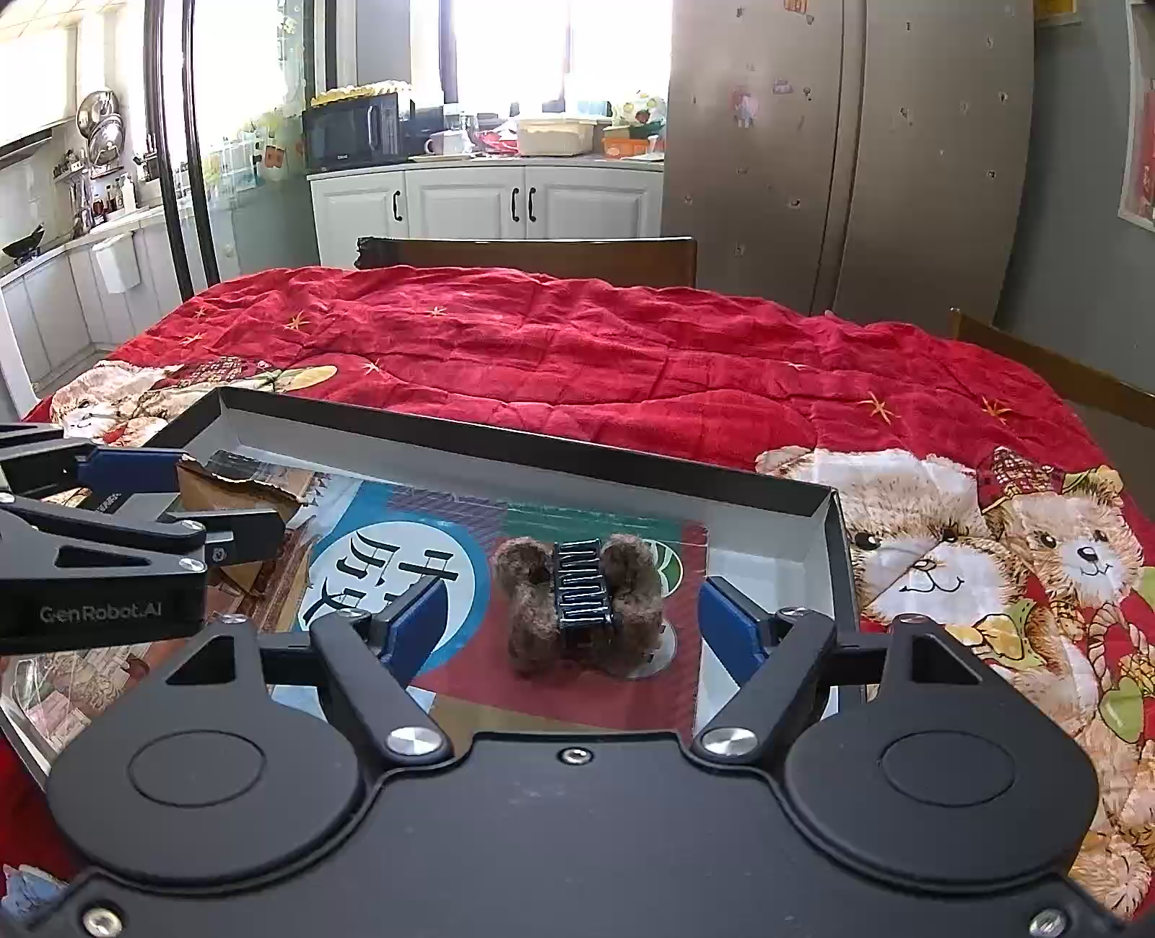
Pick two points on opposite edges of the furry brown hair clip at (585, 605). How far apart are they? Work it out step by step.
Actual size ≈ 4.5 cm
Endpoints: (510, 609), (661, 603)
Size in the image = √((661 - 510)² + (609 - 603)²) = 151 px
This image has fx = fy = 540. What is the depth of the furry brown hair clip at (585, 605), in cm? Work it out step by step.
Distance from the camera = focal length · actual size / size in the image = 540 · 4.5 / 151 = 16.1 cm
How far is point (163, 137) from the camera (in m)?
1.100
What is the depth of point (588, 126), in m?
1.585
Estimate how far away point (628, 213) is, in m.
1.526
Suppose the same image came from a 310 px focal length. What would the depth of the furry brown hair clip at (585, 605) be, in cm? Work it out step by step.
Distance from the camera = focal length · actual size / size in the image = 310 · 4.5 / 151 = 9.2 cm
